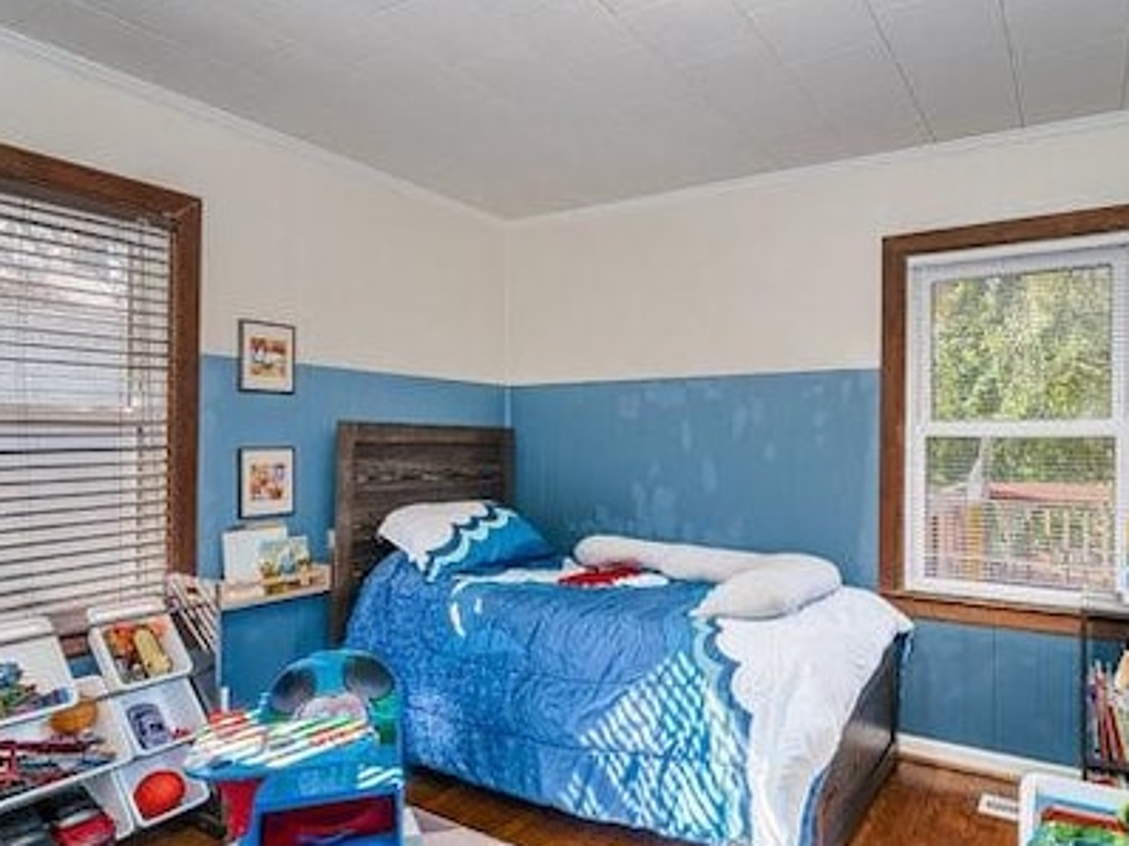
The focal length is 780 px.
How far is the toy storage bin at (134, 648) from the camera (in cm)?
254.1
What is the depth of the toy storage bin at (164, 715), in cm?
255.1
